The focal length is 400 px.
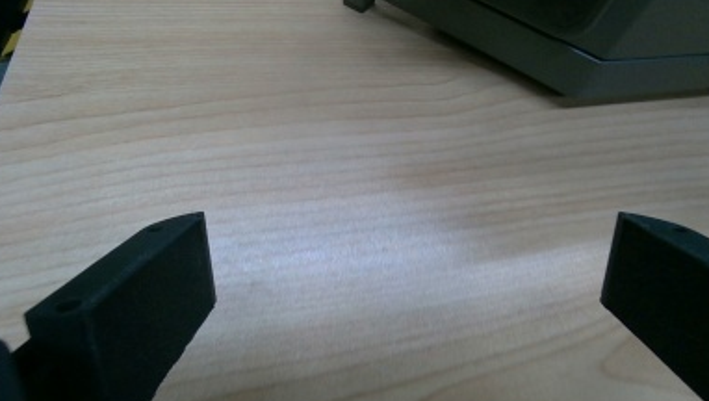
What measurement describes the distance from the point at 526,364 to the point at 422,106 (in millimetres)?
140

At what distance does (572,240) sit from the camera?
0.185 meters

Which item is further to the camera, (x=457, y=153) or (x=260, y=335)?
(x=457, y=153)

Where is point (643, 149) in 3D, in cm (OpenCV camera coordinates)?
(16.6, -2.9, 22.6)

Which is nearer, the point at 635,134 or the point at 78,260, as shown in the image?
the point at 78,260

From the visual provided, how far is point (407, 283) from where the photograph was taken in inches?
6.56

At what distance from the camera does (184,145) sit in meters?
0.194

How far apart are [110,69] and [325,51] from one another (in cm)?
11.8

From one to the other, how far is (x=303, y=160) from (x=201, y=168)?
47 mm

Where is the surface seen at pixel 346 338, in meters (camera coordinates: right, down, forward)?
(-0.003, 0.052, 0.151)

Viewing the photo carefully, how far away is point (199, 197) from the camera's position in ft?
0.587

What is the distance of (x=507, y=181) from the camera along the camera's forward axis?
20.2 centimetres

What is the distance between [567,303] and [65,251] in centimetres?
20.4

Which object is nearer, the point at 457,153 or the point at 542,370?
the point at 542,370

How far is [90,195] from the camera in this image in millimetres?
174

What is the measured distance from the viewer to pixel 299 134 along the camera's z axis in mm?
205

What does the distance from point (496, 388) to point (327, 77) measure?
0.179 metres

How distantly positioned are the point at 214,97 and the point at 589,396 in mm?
215

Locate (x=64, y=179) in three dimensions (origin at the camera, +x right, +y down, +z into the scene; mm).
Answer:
(-126, -9, 177)

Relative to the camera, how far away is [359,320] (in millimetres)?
156

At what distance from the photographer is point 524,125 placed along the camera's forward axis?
0.226 meters
